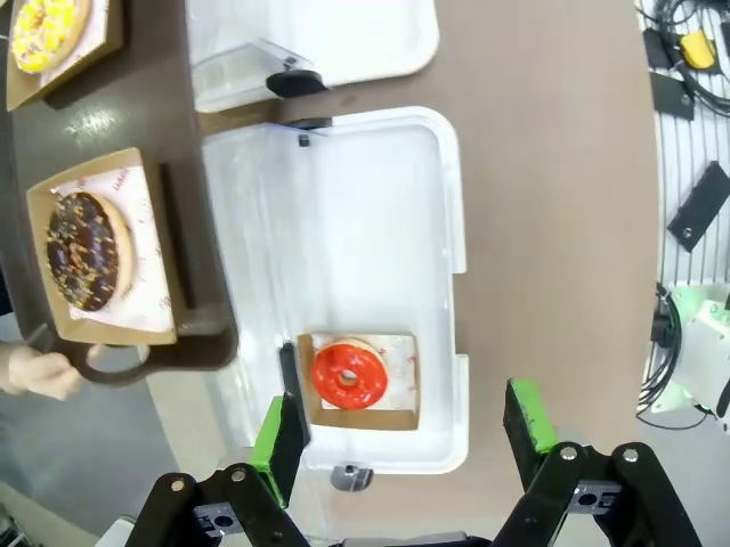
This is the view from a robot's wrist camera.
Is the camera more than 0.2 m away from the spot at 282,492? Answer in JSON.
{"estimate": false}
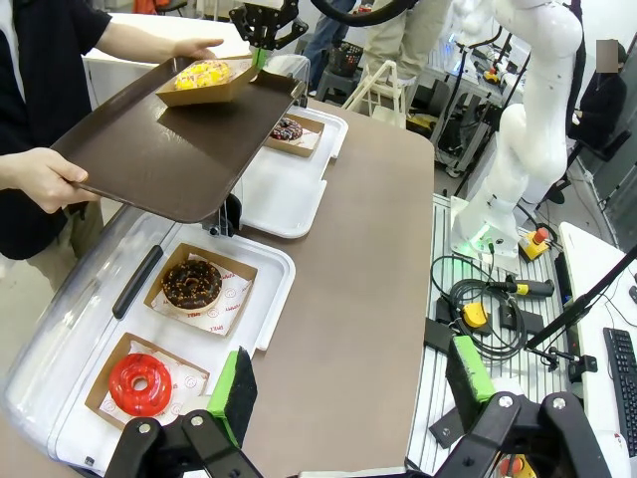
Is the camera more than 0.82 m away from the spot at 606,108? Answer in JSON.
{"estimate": true}
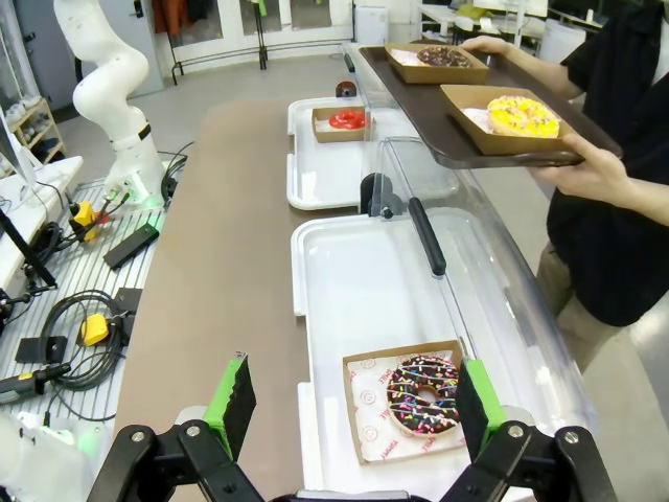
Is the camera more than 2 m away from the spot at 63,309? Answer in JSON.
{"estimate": false}
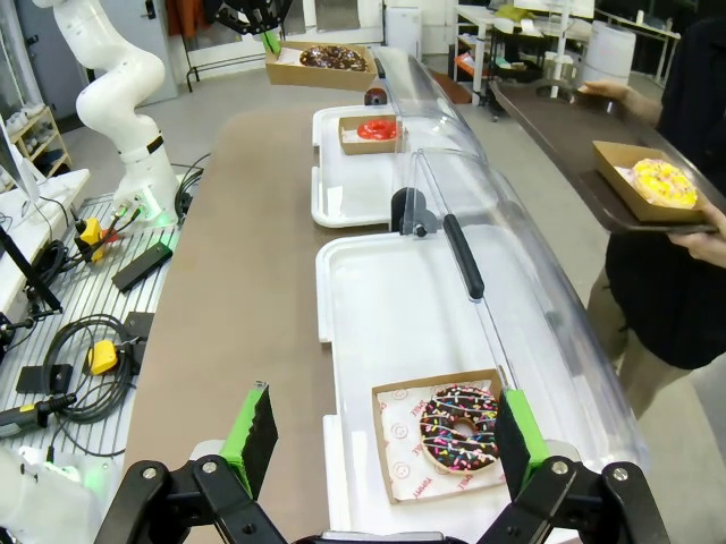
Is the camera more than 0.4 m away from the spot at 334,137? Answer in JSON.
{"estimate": true}
